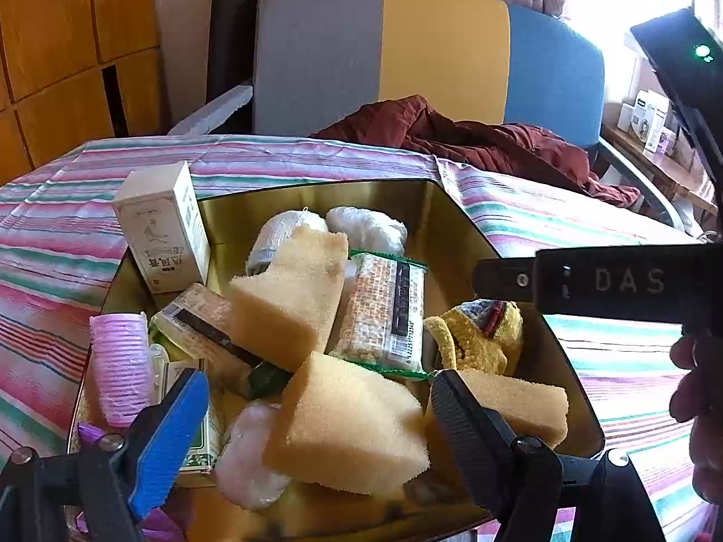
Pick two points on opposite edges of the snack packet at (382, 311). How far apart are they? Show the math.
True size: about 4.9 cm
Edge pixels: (346, 305), (423, 319)
Apparent size = sqrt((423 - 346)^2 + (319 - 305)^2) = 78 px
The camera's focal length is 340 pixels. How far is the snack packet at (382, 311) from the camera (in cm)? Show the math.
Depth = focal length * true size / apparent size = 340 * 4.9 / 78 = 21.4 cm
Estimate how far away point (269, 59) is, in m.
0.865
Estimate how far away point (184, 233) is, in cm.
23.8
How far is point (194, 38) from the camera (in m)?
1.045
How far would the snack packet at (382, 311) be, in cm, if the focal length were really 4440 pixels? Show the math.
Depth = focal length * true size / apparent size = 4440 * 4.9 / 78 = 278.9 cm
